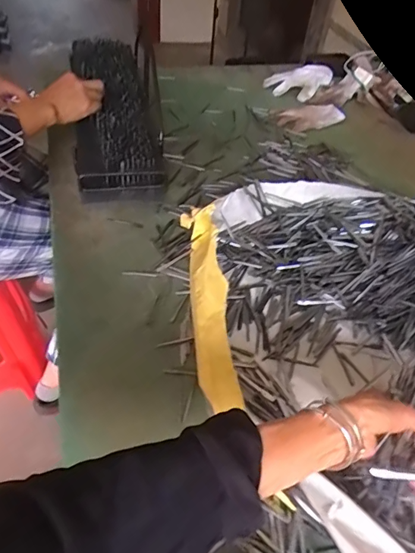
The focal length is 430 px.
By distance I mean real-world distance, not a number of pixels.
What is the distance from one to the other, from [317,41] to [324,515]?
5.870 ft

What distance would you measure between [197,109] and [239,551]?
893 millimetres

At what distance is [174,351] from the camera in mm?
572

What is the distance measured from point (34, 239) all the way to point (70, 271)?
22.2 centimetres

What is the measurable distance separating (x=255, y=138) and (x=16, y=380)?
80.2cm

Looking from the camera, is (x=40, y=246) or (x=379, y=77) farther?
(x=379, y=77)

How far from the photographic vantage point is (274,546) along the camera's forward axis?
42.2 cm

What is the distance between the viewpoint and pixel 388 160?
1.03m

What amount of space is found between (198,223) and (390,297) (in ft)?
1.02

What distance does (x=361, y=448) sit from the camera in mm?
389

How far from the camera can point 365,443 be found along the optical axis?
39.9cm

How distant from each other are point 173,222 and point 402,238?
0.37m

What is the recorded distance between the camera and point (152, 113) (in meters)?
0.81

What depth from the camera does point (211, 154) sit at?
91.0 centimetres

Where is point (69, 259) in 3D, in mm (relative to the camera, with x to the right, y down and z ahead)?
(-220, -27, 692)

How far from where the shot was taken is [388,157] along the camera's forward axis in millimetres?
1031

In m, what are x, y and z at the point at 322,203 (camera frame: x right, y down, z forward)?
(0.196, -0.125, 0.740)

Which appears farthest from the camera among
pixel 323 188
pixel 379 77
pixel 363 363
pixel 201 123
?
pixel 379 77

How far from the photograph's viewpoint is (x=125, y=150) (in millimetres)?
743

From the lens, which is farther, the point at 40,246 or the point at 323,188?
the point at 40,246

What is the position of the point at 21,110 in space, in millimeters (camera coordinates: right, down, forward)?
(-305, -271, 709)

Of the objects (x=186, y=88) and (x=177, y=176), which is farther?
(x=186, y=88)

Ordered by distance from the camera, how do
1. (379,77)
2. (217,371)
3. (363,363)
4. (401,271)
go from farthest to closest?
(379,77) → (401,271) → (363,363) → (217,371)
